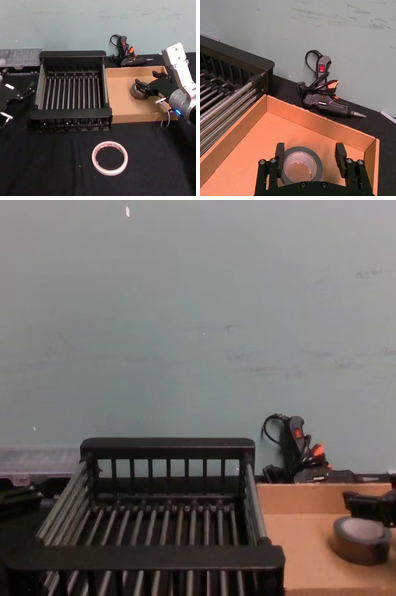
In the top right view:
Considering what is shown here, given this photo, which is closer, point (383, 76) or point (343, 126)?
point (343, 126)

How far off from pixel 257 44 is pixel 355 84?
24.2cm

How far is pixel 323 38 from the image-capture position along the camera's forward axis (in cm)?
30.2

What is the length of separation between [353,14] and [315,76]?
5.59 inches

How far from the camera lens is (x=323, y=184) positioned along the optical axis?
120mm

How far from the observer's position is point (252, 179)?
0.701 feet

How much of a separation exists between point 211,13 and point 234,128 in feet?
1.053

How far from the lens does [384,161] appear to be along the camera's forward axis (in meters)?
0.252

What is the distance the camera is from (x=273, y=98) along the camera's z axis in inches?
11.18

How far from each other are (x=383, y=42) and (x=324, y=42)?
0.102 meters

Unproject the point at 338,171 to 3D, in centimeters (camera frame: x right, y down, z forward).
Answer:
(6.0, 10.9, 23.3)

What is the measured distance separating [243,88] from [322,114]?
0.537 ft

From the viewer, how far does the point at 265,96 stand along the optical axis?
28.4 centimetres

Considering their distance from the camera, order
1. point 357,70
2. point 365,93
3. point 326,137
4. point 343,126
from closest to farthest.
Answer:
1. point 343,126
2. point 326,137
3. point 357,70
4. point 365,93

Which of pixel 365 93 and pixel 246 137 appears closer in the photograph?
pixel 246 137

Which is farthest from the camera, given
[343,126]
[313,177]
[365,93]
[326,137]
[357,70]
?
[365,93]

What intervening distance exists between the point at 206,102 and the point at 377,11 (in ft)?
1.085

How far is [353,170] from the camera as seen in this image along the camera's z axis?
15.0 cm

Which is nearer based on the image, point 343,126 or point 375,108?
point 343,126

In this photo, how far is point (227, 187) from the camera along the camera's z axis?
0.668 feet

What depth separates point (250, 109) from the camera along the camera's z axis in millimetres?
253

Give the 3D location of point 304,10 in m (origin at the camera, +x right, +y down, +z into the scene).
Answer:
(0.012, -0.158, 0.290)

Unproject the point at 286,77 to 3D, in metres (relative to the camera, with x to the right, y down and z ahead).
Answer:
(-0.028, -0.051, 0.399)
